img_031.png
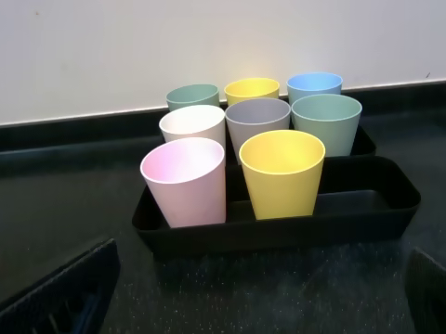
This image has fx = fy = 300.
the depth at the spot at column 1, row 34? Approximately 22.7 inches.
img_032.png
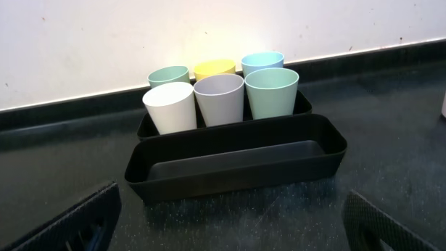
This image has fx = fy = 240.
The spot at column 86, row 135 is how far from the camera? The camera is 20.8 inches from the spot at column 86, row 135.
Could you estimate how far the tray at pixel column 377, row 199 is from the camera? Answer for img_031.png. The depth is 14.4 inches.
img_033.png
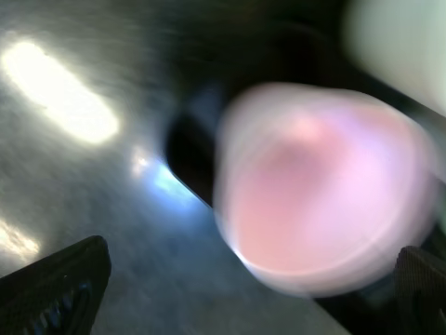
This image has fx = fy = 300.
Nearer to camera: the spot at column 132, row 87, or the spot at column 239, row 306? Going with the spot at column 132, row 87.
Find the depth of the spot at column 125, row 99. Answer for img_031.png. It's 24.7 inches away.
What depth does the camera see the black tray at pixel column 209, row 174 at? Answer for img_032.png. Roughly 12.0 inches.
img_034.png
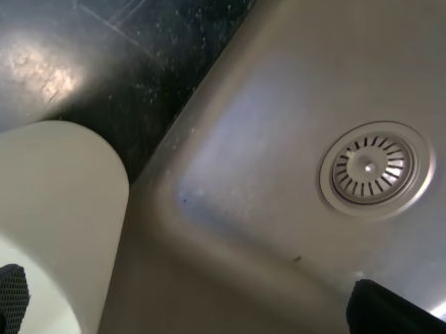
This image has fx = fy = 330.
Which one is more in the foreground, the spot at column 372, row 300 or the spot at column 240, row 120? It's the spot at column 372, row 300.
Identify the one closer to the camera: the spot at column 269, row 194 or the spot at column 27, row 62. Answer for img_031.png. The spot at column 269, row 194 is nearer.
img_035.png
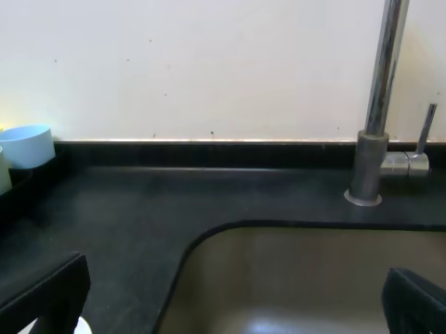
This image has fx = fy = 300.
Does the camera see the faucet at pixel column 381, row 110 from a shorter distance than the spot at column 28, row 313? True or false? False
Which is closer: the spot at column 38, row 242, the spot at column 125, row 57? The spot at column 38, row 242.
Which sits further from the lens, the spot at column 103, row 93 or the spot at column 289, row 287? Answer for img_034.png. The spot at column 289, row 287 is further.
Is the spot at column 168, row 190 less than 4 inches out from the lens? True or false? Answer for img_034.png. False
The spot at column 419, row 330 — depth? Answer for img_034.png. Its depth is about 2.9 inches.
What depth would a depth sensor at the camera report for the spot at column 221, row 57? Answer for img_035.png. Somewhere near 16.5 inches.
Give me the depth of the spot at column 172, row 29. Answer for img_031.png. 21.9 inches, roughly.
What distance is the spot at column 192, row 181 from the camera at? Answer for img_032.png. It's 12.2 inches away.
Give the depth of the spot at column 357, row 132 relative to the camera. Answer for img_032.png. That's 16.0 inches.
